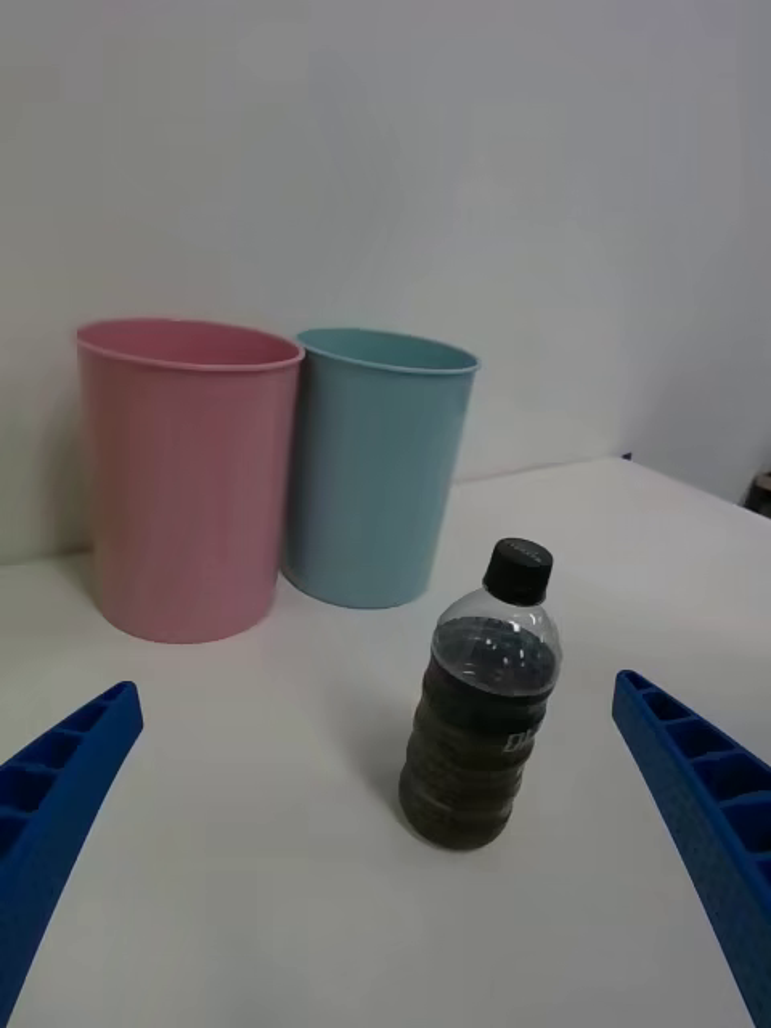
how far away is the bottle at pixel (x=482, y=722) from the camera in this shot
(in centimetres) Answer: 31.9
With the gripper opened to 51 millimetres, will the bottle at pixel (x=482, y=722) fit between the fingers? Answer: nope
